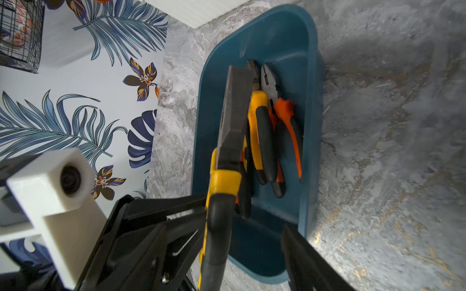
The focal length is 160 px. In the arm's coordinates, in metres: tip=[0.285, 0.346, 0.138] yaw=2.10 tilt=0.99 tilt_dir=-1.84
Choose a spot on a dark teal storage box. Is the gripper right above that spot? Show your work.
Dark teal storage box: pixel (277, 39)
Going straight down, the gripper lands at: (227, 235)
Error right in the picture ≈ -0.008 m (measured in the arm's xy plane; from this camera angle, the point appears right of the landing spot)
Error up in the picture ≈ 0.178 m
Picture right, in the arm's axes = (cos(yaw), sin(yaw)) = (cos(2.10), sin(2.10)) = (-0.505, 0.863)
Picture up, in the arm's axes = (-sin(yaw), cos(yaw)) = (-0.863, -0.505)
Move = error right · picture right + error up · picture up = -0.008 · (-0.505, 0.863) + 0.178 · (-0.863, -0.505) = (-0.150, -0.097) m
New position = tip + move = (0.285, 0.346) + (-0.150, -0.097) = (0.135, 0.249) m
Length of the move = √((-0.150)² + (-0.097)²) = 0.179 m
Lined up (within 0.02 m)? 0.179 ≥ 0.02, so no
